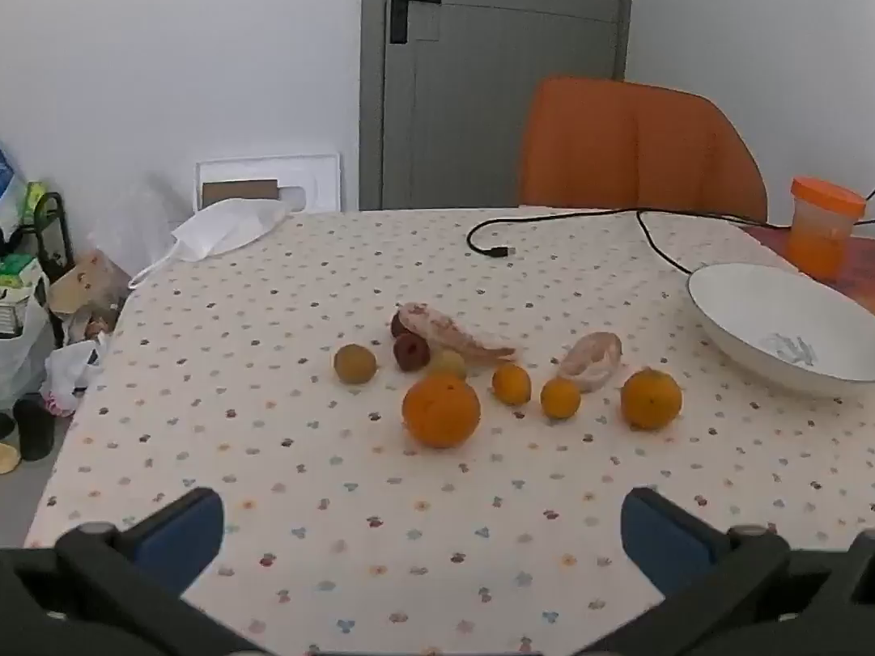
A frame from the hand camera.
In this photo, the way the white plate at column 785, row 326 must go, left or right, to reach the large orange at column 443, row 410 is left.
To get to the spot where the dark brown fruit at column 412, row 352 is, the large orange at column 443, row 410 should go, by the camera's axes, 2 cm to the left, 3 cm up and 8 cm forward.
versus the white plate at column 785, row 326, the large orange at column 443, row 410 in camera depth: closer
